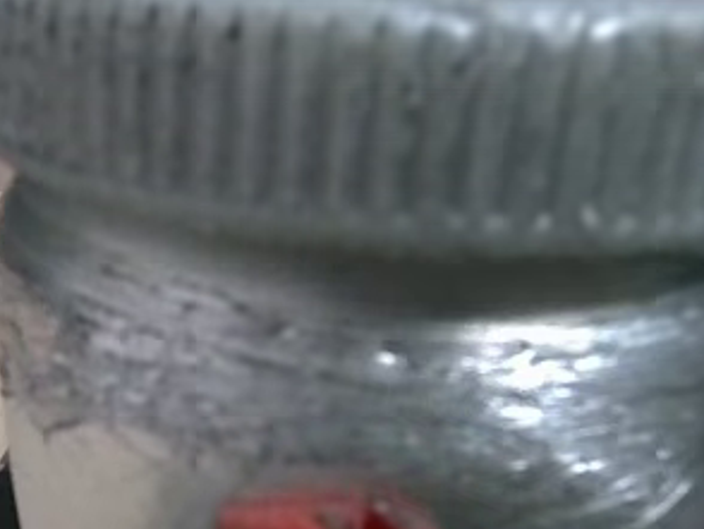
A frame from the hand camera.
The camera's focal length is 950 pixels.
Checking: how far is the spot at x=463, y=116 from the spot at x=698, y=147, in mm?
13 mm

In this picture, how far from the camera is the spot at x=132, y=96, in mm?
55 mm

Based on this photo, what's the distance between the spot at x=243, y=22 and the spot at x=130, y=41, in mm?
7 mm

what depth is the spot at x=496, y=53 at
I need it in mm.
53 mm

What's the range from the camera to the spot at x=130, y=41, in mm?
55 mm

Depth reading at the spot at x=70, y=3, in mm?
56 mm

